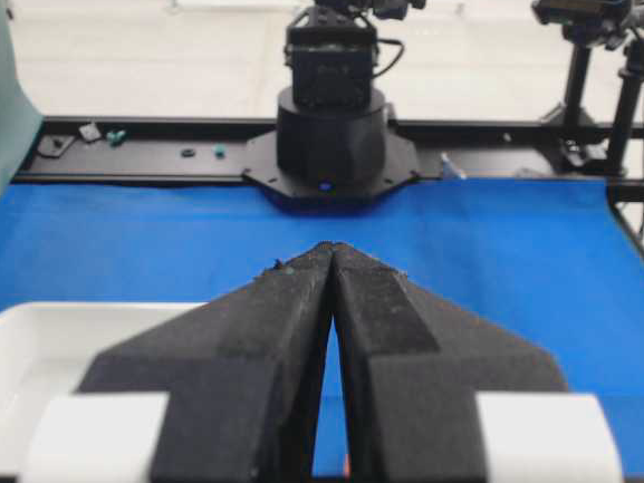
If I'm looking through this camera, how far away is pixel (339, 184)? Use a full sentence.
Pixel (339, 184) has a depth from the camera of 73.6cm.
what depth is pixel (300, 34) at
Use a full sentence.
The camera sees pixel (300, 34) at a depth of 66.7cm.
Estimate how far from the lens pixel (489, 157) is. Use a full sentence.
Pixel (489, 157) is at a depth of 85.4cm.
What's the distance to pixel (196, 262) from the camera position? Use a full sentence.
From the lens, pixel (196, 262) is about 65.7cm away.
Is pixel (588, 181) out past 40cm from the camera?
yes
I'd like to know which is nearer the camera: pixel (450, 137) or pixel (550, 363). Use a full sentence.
Between pixel (450, 137) and pixel (550, 363), the lens is nearest to pixel (550, 363).
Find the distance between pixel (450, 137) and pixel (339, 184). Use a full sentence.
The Euclidean distance from pixel (450, 137) to pixel (339, 184) measures 22.6cm.
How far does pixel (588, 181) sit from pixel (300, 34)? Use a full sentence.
The 3D distance between pixel (300, 34) and pixel (588, 181) comes to 36.6cm.
